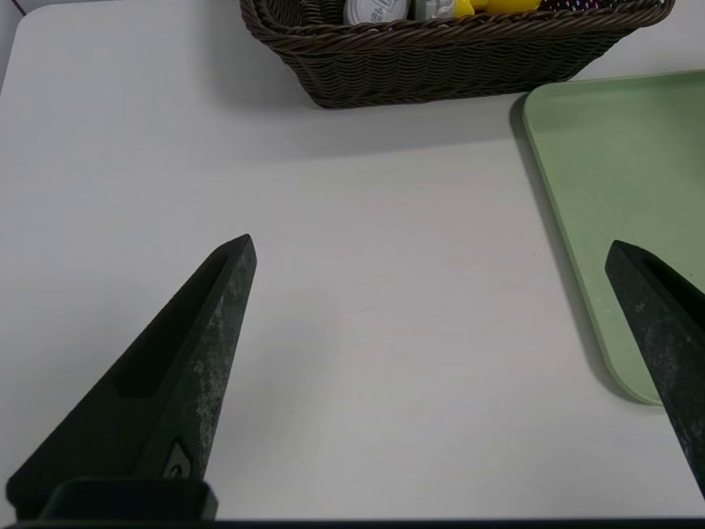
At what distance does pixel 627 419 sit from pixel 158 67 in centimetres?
46.2

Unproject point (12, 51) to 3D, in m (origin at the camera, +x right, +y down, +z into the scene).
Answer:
(-0.300, -0.189, 0.446)

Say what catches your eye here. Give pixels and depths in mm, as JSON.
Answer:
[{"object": "dark basket", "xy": [438, 66], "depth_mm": 350}]

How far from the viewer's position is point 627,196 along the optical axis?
35.0 centimetres

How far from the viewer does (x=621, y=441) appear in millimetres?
276

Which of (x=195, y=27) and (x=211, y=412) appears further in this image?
(x=195, y=27)

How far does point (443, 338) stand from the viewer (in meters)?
0.312

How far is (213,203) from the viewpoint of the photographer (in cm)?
36.7

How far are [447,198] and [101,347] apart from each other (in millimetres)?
261

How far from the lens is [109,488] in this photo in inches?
2.41

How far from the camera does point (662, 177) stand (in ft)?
1.167

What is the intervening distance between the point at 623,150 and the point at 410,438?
0.286 m

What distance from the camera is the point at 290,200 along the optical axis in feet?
1.195

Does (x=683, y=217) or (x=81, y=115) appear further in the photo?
(x=81, y=115)

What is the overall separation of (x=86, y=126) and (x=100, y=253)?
12.4 cm

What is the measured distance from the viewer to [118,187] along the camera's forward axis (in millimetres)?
377

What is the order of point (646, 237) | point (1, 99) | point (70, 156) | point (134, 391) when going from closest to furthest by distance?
point (134, 391)
point (646, 237)
point (70, 156)
point (1, 99)

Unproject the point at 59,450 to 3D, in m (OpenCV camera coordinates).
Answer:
(-0.040, 0.025, 0.067)
